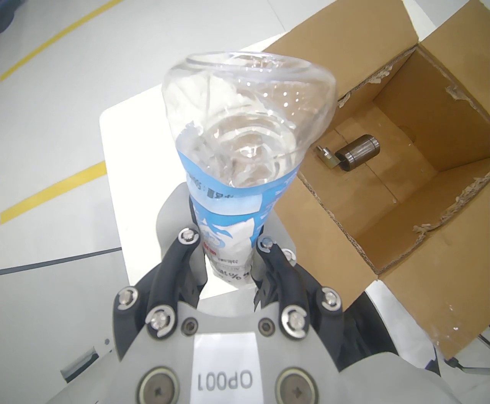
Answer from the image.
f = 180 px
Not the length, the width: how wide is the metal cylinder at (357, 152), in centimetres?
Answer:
approximately 4.9cm
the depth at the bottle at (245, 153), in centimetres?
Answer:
approximately 7.5cm
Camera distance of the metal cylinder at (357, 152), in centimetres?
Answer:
approximately 36.1cm
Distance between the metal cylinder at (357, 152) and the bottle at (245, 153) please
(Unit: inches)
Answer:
approximately 15.2in
